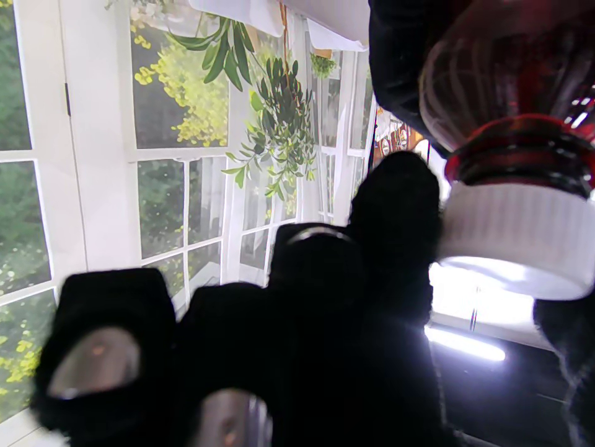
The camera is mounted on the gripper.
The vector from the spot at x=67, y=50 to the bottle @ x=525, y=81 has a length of forty-seven centimetres.
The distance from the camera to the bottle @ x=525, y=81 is ten centimetres.
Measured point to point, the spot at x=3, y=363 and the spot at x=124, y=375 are forty-nine centimetres apart.
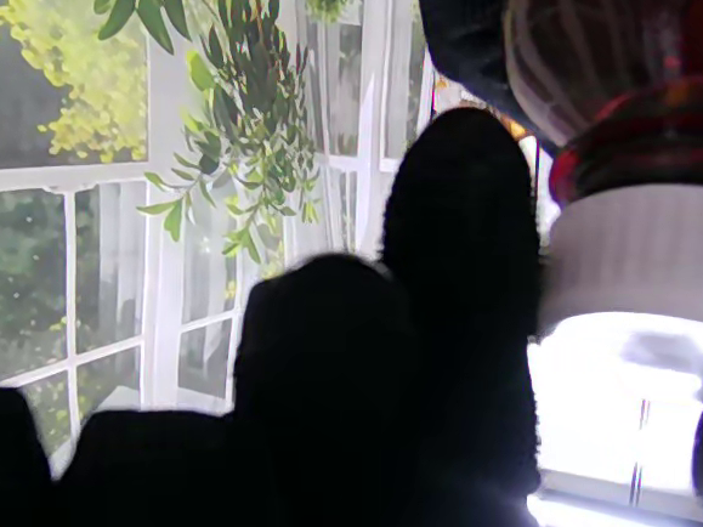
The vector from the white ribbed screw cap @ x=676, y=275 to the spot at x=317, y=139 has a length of ninety-three centimetres.
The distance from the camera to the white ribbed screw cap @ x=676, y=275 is eleven centimetres.
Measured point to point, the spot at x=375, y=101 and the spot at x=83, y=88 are seventy-two centimetres apart.
